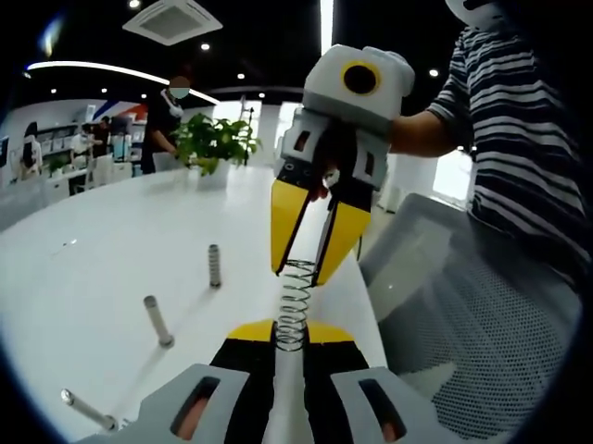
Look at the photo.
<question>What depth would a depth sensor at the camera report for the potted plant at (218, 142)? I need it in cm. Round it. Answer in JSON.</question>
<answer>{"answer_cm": 69}</answer>
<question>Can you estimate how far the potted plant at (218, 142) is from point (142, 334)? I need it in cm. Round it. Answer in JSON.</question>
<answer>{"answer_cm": 73}</answer>
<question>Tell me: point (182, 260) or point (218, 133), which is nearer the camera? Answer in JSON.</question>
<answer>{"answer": "point (182, 260)"}</answer>
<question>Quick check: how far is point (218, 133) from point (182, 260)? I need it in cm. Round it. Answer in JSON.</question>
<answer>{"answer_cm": 61}</answer>
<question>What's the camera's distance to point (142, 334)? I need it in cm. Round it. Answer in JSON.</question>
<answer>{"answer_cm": 13}</answer>
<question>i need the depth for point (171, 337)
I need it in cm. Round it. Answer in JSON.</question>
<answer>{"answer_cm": 14}</answer>
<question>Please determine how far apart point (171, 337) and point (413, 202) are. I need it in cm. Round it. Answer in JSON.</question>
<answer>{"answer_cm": 39}</answer>
